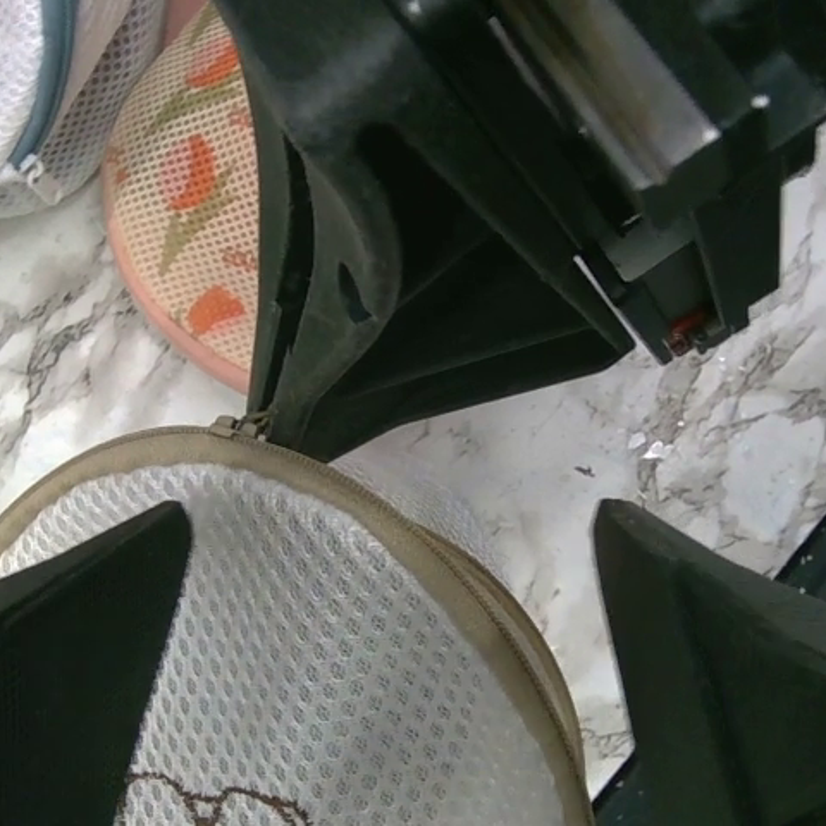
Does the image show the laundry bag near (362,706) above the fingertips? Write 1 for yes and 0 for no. 0
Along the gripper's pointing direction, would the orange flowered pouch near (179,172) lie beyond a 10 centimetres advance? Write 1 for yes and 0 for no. 1
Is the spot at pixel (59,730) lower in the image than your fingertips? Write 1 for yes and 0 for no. 1
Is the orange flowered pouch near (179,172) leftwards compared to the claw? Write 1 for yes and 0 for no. 1
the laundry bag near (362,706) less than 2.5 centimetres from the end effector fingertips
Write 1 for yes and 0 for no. 0
